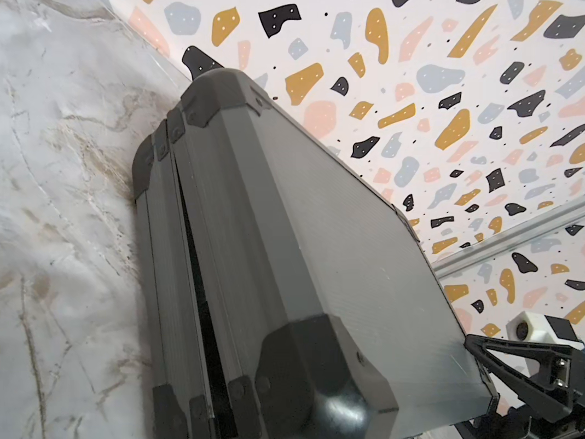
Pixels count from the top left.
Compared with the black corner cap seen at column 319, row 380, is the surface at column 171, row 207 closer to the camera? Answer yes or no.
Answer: No.
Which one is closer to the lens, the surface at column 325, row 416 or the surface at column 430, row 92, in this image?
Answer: The nearer one is the surface at column 325, row 416.
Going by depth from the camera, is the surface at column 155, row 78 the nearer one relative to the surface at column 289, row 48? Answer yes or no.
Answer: Yes.
